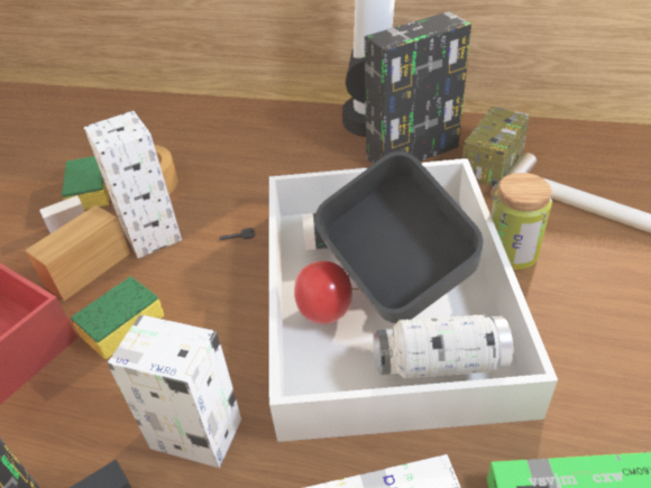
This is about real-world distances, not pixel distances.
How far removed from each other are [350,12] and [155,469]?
2.810ft

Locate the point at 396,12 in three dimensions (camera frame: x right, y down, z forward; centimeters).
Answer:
(12.9, -41.9, 112.5)

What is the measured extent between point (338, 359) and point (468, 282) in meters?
0.219

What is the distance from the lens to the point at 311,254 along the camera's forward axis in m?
0.909

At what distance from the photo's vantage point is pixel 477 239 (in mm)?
724

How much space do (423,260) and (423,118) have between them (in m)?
0.318

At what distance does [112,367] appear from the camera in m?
0.586

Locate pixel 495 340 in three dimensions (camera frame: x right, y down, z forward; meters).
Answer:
(0.179, 0.102, 0.652)

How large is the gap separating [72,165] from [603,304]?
862 millimetres

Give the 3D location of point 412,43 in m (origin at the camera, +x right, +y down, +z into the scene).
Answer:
(0.127, -0.294, 0.909)

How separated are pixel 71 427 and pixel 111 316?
0.144m

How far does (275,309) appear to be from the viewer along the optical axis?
737 millimetres

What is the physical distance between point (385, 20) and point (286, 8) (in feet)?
0.812

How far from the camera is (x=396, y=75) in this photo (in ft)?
3.056

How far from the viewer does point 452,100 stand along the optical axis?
39.99 inches

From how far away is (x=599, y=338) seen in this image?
30.35 inches

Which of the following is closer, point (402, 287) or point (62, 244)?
point (402, 287)

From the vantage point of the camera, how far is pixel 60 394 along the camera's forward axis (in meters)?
0.755

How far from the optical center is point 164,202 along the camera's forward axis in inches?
35.26
